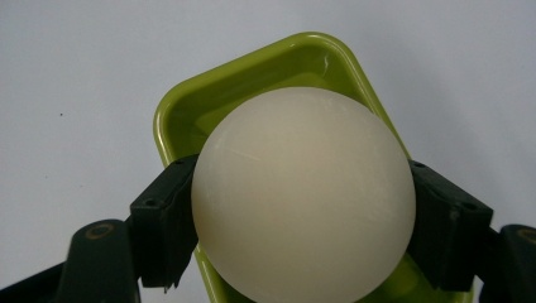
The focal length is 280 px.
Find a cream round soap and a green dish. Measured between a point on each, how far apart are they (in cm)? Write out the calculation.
Cream round soap: pixel (304, 192), depth ≈ 7.0 cm
Green dish: pixel (307, 59), depth ≈ 12.8 cm
Gap in the image plane ≈ 5.4 cm
Depth gap = 12.8 - 7.0 = 5.8 cm
Straight-line distance = sqrt(gap in the image plane^2 + depth gap^2) = sqrt(5.4^2 + 5.8^2) = 7.9 cm
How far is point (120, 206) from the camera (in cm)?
14.8
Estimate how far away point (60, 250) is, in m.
0.15
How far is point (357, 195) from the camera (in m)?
0.07
